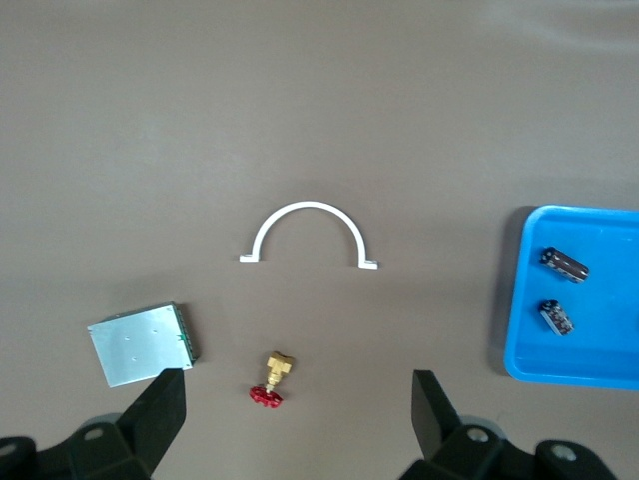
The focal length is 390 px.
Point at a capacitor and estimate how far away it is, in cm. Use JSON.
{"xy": [553, 259], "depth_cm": 55.1}
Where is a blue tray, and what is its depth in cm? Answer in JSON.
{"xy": [597, 355], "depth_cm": 59.6}
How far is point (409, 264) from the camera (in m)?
0.582
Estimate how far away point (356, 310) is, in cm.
59.1
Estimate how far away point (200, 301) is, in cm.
59.1
